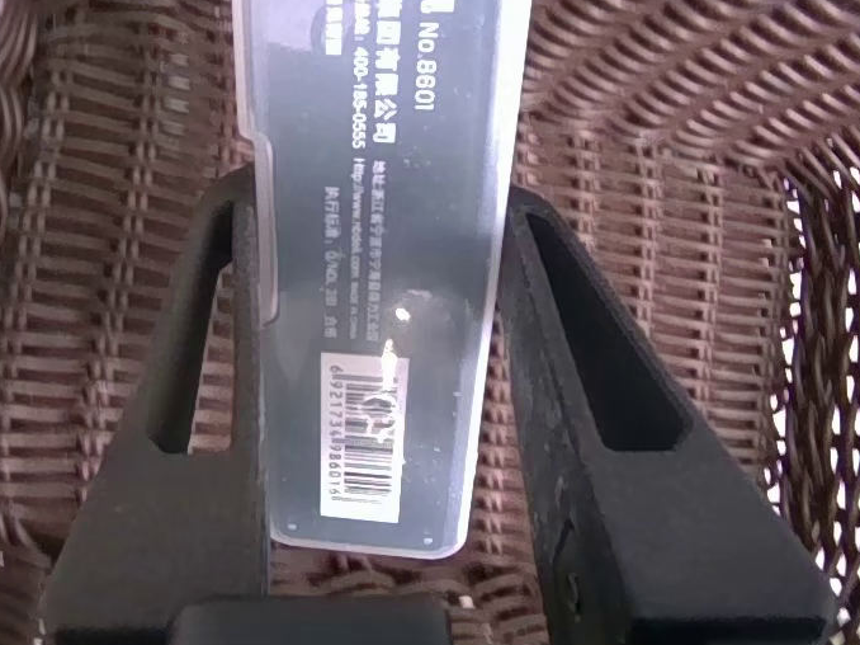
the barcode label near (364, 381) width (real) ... 1.8 centimetres
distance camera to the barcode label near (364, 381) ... 16.8 centimetres
